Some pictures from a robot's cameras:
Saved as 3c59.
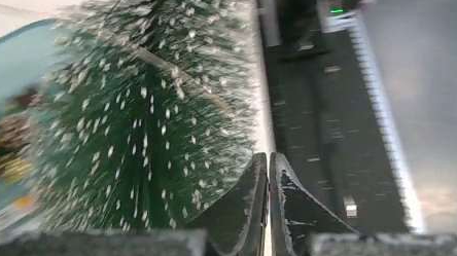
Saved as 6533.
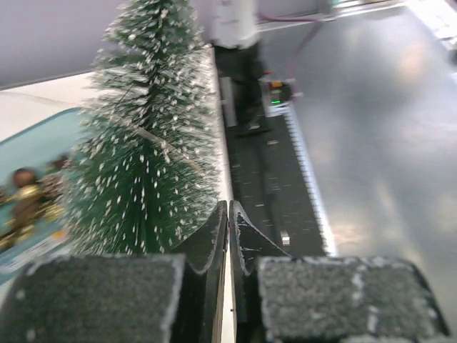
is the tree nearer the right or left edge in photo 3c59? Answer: Left.
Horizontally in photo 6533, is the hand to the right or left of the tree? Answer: Right.
